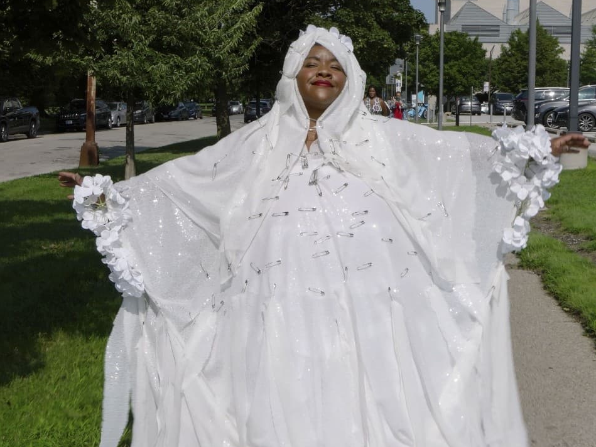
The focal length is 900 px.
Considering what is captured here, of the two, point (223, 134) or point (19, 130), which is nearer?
point (223, 134)

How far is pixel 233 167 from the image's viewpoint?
3774 mm

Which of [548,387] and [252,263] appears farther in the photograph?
[548,387]

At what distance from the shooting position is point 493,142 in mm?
3755

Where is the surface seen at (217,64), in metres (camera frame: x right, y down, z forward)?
(-1.39, -2.74, 15.58)

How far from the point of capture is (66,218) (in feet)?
37.6

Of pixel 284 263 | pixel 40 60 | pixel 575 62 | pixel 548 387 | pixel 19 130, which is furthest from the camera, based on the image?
pixel 19 130

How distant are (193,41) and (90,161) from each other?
6583 mm

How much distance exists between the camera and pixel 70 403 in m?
4.55

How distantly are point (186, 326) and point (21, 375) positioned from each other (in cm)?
171

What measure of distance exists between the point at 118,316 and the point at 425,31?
197 feet

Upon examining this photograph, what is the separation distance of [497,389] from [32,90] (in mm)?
43909

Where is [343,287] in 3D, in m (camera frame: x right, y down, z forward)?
(0.17, 0.23, 3.29)

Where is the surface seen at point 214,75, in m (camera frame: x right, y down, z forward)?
(-1.45, -2.57, 15.66)

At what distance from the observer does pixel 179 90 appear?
14.6 metres

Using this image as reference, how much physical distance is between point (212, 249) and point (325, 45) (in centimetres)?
98

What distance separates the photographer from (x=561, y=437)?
414cm

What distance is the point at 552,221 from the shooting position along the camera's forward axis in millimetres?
10868

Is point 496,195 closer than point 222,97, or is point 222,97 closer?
point 496,195

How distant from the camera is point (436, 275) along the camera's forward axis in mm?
3524

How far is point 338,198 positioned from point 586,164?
14.6 metres

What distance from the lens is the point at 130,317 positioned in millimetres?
3877

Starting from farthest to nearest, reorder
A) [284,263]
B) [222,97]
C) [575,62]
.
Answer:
1. [222,97]
2. [575,62]
3. [284,263]
